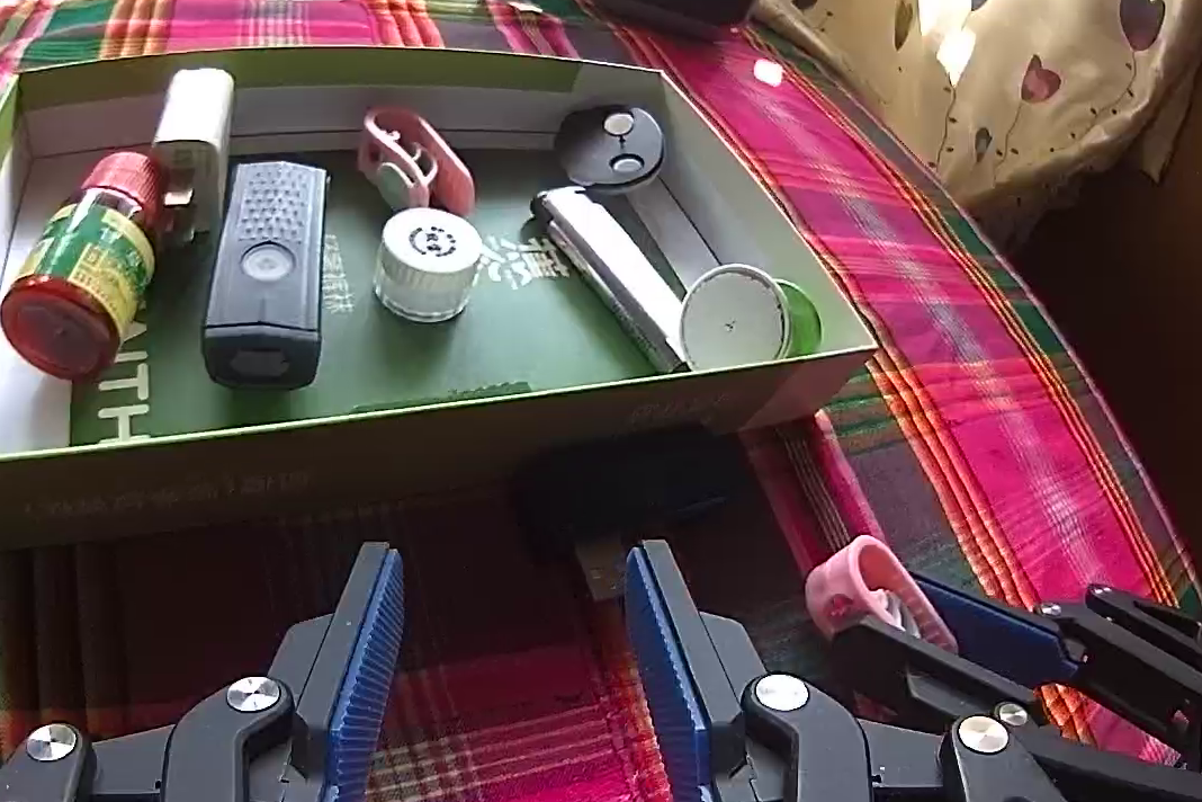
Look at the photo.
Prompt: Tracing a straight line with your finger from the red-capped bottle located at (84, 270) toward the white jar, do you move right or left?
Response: right

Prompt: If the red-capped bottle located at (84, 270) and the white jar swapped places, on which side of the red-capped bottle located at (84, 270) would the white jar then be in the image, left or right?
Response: left

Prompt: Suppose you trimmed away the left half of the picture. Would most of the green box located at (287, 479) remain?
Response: no

